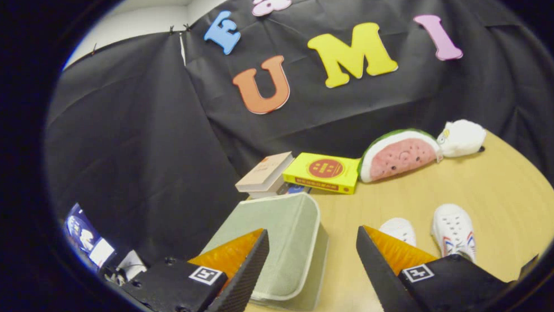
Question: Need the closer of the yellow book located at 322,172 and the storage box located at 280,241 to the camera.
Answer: storage box

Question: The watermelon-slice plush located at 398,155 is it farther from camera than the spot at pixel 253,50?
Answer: Nope

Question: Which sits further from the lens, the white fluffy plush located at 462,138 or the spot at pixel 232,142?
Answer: spot at pixel 232,142

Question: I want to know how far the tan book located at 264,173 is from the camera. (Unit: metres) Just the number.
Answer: 0.726

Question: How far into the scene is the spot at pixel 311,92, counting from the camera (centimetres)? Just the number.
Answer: 83.3

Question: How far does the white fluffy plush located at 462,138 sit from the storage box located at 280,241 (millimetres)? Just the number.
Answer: 624

